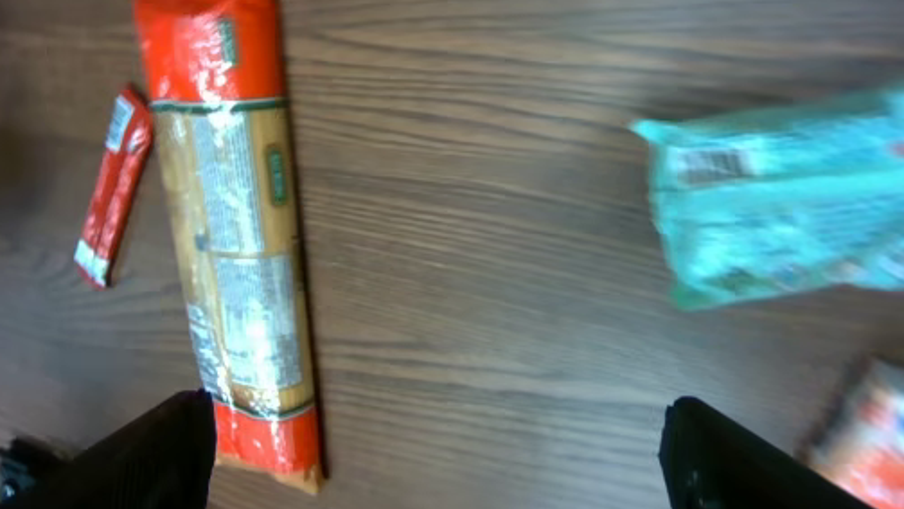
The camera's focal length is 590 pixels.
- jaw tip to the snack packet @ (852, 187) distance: 18.5cm.
